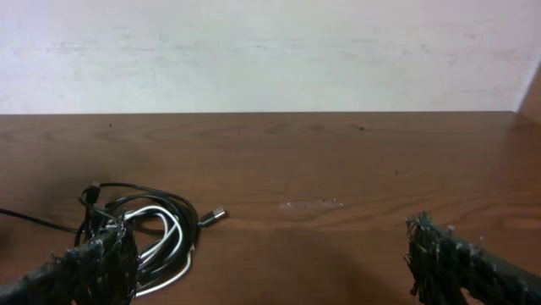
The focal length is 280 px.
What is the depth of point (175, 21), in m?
0.518
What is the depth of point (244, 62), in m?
0.555
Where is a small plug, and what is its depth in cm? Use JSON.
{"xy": [213, 216], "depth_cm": 32.8}
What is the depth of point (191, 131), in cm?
54.1
